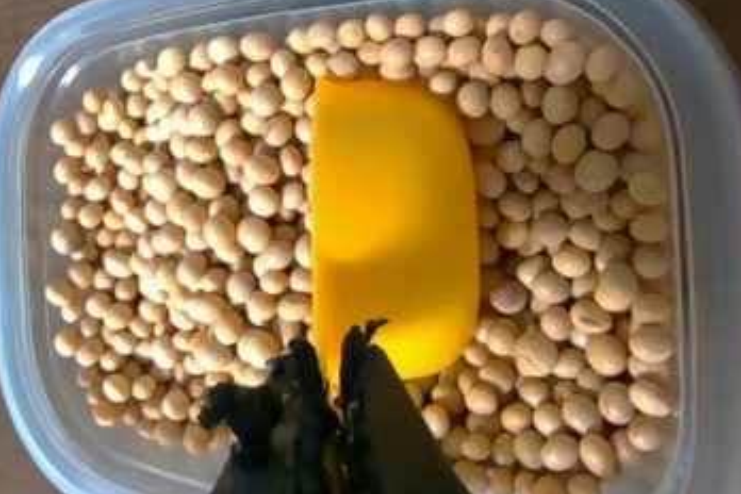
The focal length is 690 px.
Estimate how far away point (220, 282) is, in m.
0.160
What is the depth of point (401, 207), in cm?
12.8
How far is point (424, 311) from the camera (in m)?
0.126
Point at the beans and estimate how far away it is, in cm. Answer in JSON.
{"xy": [169, 250], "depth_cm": 16.5}
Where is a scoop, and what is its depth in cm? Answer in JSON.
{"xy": [388, 216], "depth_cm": 12.8}
